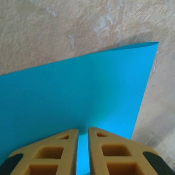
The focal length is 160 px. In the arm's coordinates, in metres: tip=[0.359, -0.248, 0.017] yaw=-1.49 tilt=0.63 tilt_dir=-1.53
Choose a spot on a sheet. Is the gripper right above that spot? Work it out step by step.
Sheet: at (61, 97)
Spot straight below the gripper: (81, 134)
Offset right in the picture ≈ -0.012 m
Offset up in the picture ≈ 0.031 m
Picture right, in the arm's axes = (cos(yaw), sin(yaw)) = (cos(-1.49), sin(-1.49)) = (0.081, -0.997)
Picture up, in the arm's axes = (-sin(yaw), cos(yaw)) = (0.997, 0.081)
Move = offset right × picture right + offset up × picture up = -0.012 × (0.081, -0.997) + 0.031 × (0.997, 0.081) = (0.030, 0.014) m
Target = tip + move = (0.359, -0.248) + (0.030, 0.014) = (0.389, -0.234) m
Distance to move = √(0.030² + 0.014²) = 0.033 m
Lined up (within 0.02 m)? 0.033 ≥ 0.02, so no
